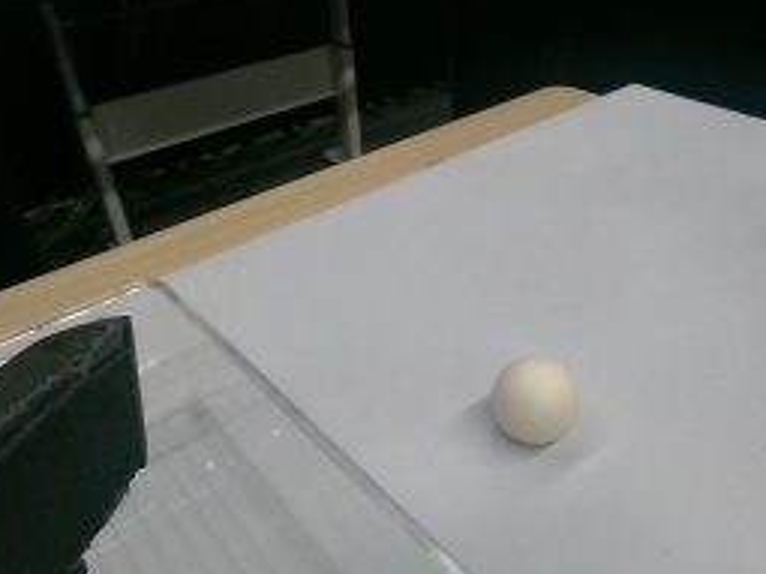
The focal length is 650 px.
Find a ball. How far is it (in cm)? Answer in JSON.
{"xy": [536, 401], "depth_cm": 28.3}
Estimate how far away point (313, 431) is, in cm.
30.4
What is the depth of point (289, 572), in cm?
25.5
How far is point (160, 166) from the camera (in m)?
2.074
